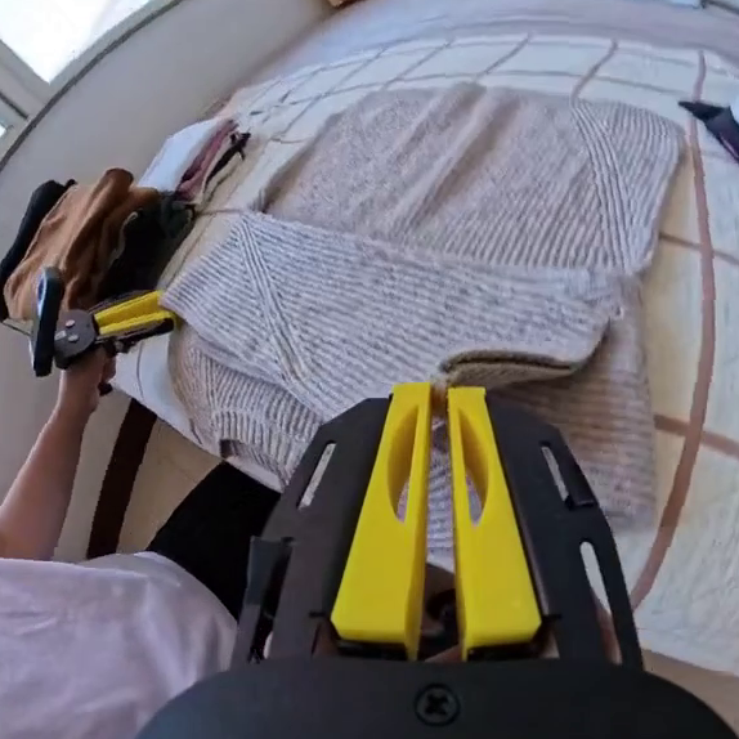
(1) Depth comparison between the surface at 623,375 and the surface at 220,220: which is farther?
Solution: surface at 220,220
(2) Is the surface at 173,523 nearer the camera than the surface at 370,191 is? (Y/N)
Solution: N.
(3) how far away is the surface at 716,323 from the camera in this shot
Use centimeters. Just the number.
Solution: 20.5
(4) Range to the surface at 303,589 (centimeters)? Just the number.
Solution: 6.2
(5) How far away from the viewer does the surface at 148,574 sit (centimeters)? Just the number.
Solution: 35.3
